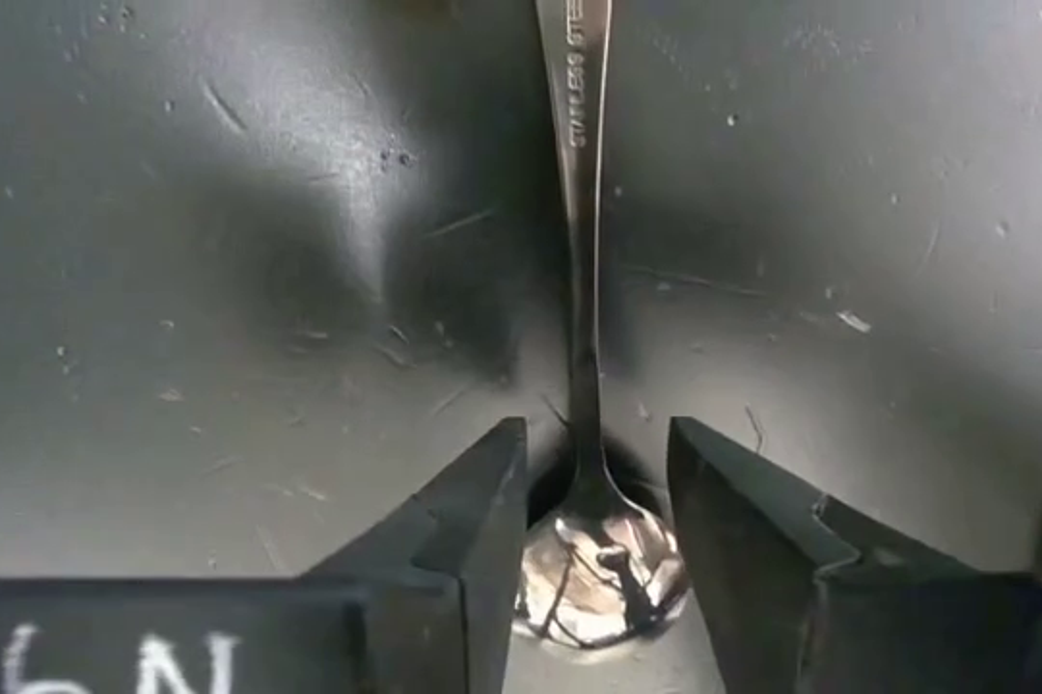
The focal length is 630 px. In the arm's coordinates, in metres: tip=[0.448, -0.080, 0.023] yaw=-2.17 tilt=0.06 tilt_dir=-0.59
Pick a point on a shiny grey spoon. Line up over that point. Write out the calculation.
Shiny grey spoon: at (604, 585)
Where the gripper would land: (602, 401)
Offset right in the image ≈ 0.000 m
Offset up in the image ≈ -0.034 m
Image right, in the arm's axes = (cos(yaw), sin(yaw)) = (cos(-2.17), sin(-2.17)) = (-0.564, -0.826)
Image up, in the arm's axes = (-sin(yaw), cos(yaw)) = (0.826, -0.564)
Move = offset right * image right + offset up * image up = 0.000 * (-0.564, -0.826) + (-0.034) * (0.826, -0.564) = (-0.028, 0.019) m
New position = tip + move = (0.448, -0.080) + (-0.028, 0.019) = (0.420, -0.061) m
Distance to move = sqrt((-0.028)^2 + 0.019^2) = 0.034 m
Lined up before moving (within 0.02 m)? 0.034 >= 0.02, so no
